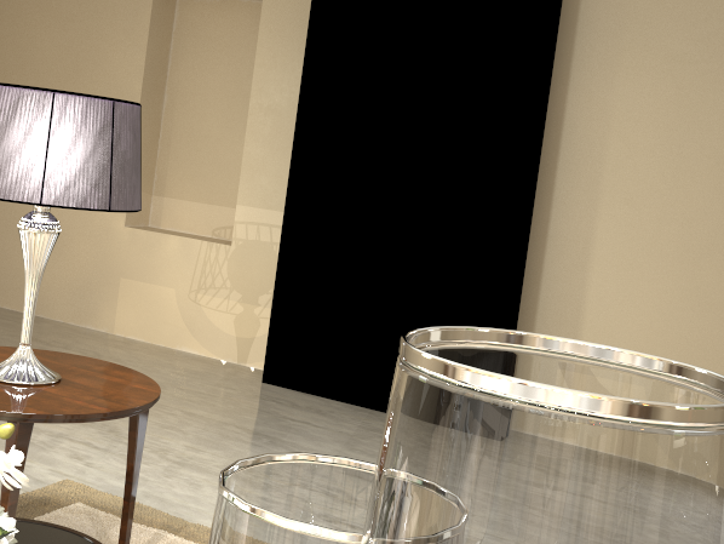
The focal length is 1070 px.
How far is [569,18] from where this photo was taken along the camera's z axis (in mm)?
4883

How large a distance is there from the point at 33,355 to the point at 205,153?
353 centimetres

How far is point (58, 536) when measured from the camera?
2781mm

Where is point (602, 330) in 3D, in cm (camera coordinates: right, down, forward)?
(106, 25, 488)

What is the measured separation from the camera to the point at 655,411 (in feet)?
2.12

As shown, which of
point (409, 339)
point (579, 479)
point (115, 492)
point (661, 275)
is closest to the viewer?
point (579, 479)

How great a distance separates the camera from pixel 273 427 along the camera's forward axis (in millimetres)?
4456

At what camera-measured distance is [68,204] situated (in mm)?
2287

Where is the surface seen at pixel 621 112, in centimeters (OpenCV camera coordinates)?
(114, -71, 481)

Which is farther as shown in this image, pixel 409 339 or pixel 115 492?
pixel 115 492

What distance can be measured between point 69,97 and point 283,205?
10.6 feet

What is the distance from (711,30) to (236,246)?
2513 mm

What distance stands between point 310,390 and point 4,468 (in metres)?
4.08

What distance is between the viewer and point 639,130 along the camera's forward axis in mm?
4783

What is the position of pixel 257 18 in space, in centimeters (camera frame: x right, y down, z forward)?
(-57, -139, 578)

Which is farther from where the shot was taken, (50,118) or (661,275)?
(661,275)

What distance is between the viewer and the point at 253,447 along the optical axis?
13.5 feet

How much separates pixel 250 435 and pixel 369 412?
33.8 inches

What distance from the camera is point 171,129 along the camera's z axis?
237 inches

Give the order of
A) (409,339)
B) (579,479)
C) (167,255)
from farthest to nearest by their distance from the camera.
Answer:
(167,255), (409,339), (579,479)

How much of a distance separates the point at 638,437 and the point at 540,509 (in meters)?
0.07

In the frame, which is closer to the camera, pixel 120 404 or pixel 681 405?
pixel 681 405

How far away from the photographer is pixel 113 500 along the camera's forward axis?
3.24 m
